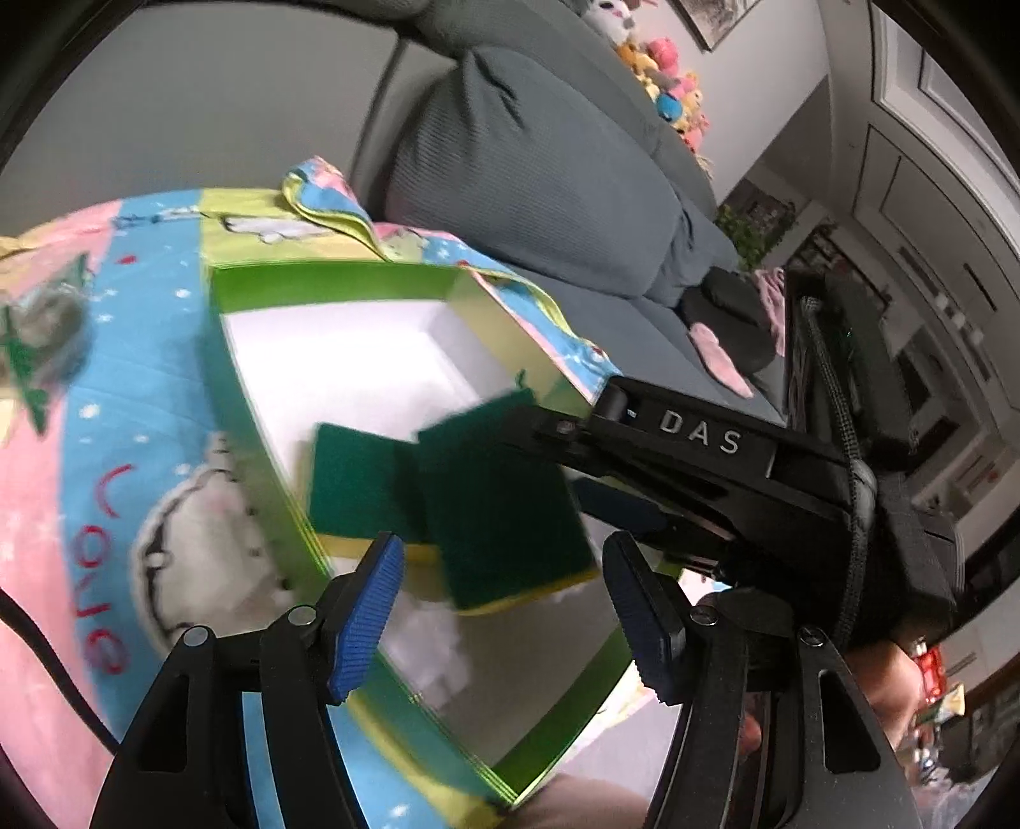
Am I right that the sponge seen at (504,522) is wider than 100 millimetres?
No.
Depth to the cartoon-print blanket seen at (171,493), please. Answer in mm. Roughly is fine. Spell it out.
One hundred fifty millimetres.
Could you tell me how far apart the cartoon-print blanket seen at (171,493) and the sponge seen at (504,522) really are, in mm? Roughly is fine. Spell it out.
One hundred seventy-five millimetres.
